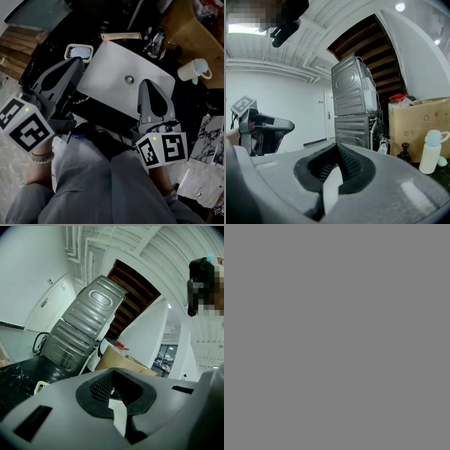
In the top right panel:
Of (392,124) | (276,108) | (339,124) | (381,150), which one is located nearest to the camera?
(381,150)

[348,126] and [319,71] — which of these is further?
[319,71]

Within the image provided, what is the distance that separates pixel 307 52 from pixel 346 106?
5.531 ft

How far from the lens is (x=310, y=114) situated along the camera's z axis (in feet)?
7.388

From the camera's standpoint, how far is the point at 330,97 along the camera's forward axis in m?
2.985

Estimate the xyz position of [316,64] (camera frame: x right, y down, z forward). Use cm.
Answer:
(-65.7, -152.5, 178.9)

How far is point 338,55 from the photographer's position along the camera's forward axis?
1462mm

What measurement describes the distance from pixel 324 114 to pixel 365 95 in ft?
7.038

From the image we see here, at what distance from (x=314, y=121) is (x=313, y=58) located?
2013mm

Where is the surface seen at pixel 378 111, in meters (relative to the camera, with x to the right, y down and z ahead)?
(0.608, -0.008, 0.913)

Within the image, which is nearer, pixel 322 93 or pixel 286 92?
pixel 286 92

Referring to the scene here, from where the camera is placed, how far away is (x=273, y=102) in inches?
57.21

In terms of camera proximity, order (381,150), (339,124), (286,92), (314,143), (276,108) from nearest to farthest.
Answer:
1. (381,150)
2. (339,124)
3. (276,108)
4. (286,92)
5. (314,143)

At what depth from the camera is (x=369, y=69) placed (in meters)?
1.455

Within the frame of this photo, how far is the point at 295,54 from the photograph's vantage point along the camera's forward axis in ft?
4.377

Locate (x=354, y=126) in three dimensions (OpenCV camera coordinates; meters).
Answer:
(0.194, 0.167, 0.785)

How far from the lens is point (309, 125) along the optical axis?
86.11 inches

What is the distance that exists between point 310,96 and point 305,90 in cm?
30.9

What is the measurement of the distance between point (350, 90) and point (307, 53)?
169.8 centimetres

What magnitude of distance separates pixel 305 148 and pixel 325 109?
62.64 inches

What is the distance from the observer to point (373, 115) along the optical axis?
0.741 meters

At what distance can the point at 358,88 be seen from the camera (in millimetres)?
745

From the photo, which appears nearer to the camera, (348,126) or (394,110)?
(394,110)
